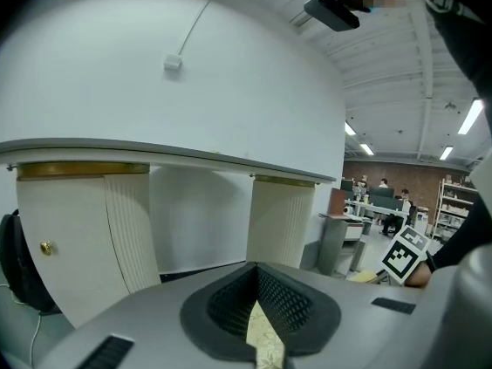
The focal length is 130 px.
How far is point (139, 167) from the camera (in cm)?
24.1
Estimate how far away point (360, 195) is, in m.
2.88
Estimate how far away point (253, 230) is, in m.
0.57
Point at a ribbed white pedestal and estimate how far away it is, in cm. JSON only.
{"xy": [281, 208], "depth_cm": 47.8}
